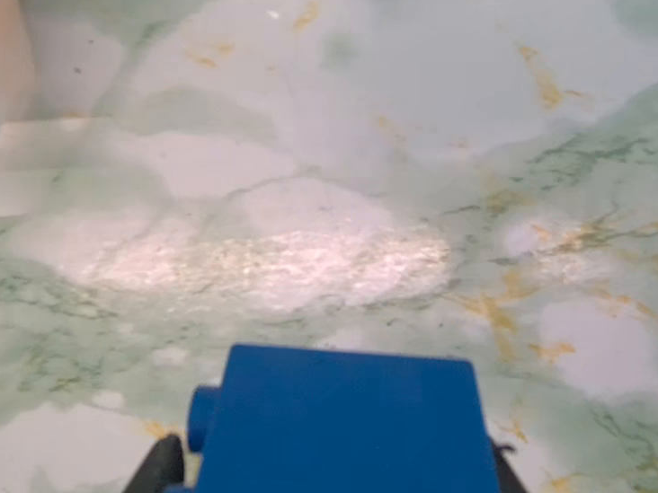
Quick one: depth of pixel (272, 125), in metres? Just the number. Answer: 0.156
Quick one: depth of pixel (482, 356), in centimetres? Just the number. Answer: 17.7
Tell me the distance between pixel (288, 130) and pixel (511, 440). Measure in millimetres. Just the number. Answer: 105
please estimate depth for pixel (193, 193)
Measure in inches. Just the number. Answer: 6.6
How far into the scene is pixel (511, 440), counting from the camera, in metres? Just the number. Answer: 0.188
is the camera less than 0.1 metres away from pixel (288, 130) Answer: no
